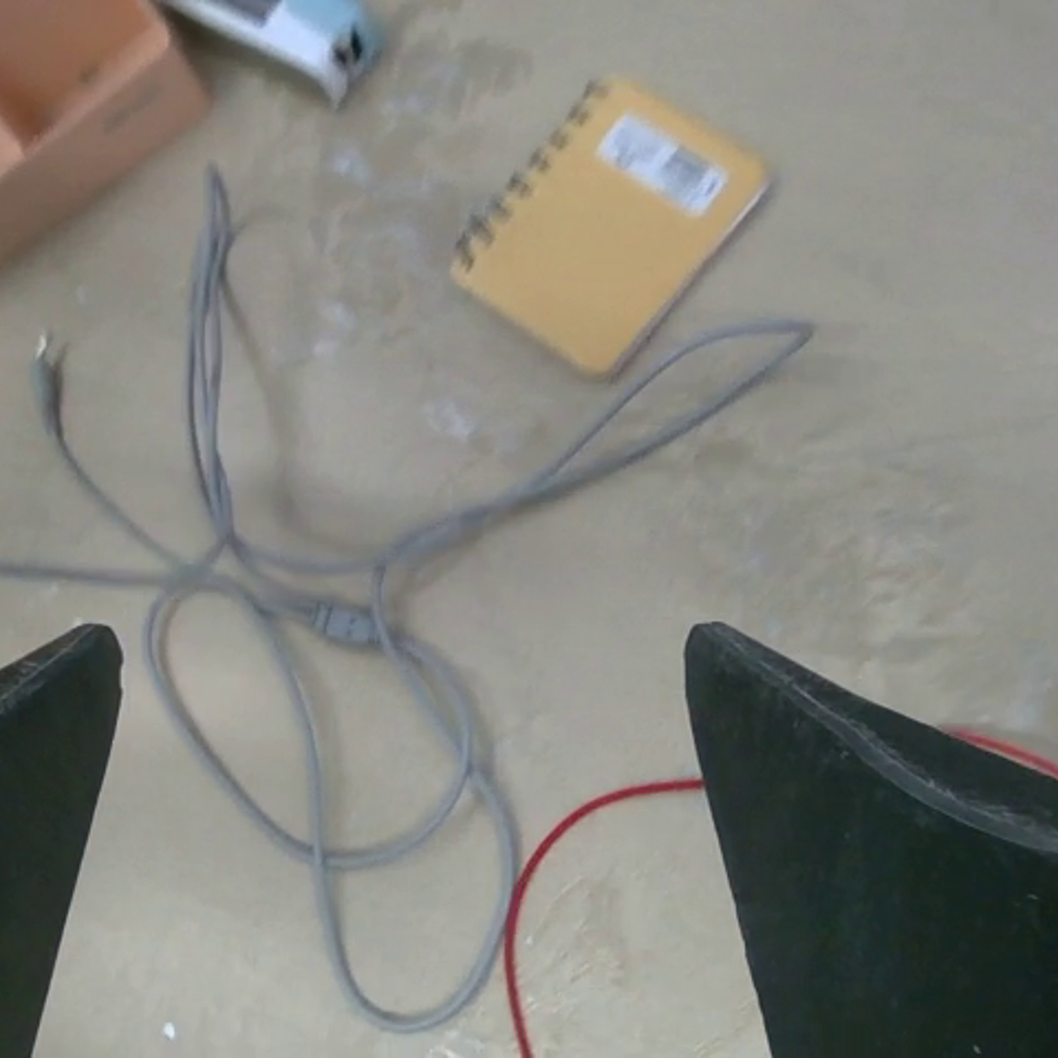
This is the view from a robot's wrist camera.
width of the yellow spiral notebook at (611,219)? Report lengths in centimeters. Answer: 10.5
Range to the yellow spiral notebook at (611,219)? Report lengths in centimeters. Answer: 37.6
